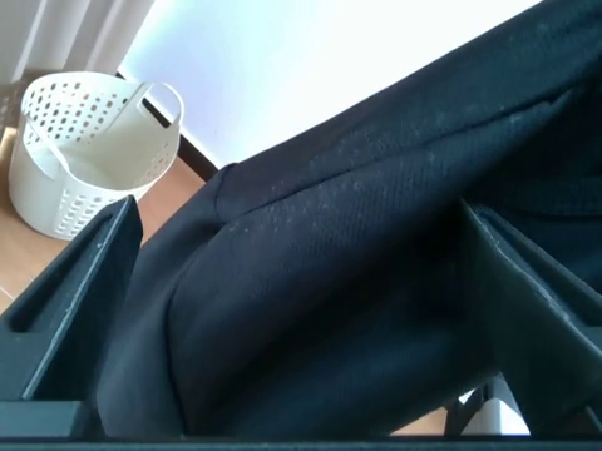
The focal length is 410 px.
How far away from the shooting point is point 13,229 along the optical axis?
1023 millimetres

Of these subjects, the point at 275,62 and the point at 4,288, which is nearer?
the point at 4,288

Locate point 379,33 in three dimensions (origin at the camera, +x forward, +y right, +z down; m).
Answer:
(1.175, 0.220, -0.547)

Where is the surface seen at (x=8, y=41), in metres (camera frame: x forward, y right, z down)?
(0.780, -0.602, -0.379)

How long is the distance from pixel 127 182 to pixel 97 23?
0.487 metres

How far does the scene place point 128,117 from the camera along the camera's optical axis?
116.8cm

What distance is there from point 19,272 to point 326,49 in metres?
1.065

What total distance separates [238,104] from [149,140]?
0.359 metres

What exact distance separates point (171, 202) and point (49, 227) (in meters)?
0.474

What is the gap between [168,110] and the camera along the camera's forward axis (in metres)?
1.220

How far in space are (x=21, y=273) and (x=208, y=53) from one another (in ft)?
2.965

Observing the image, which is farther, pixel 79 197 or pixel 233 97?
pixel 233 97

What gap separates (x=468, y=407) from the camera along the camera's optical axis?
0.412m

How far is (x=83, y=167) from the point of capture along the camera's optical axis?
1.226m

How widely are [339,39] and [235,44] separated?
1.141 feet

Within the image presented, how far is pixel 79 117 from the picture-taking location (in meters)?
1.102

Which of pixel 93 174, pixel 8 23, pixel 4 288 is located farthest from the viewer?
pixel 93 174

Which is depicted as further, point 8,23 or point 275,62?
point 275,62

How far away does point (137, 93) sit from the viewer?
43.78 inches

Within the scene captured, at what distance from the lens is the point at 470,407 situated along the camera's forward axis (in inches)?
16.09

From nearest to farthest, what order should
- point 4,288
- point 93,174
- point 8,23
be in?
point 8,23 < point 4,288 < point 93,174

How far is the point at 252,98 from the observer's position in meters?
1.401

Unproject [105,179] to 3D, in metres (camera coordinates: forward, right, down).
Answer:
(1.305, -0.652, -0.154)
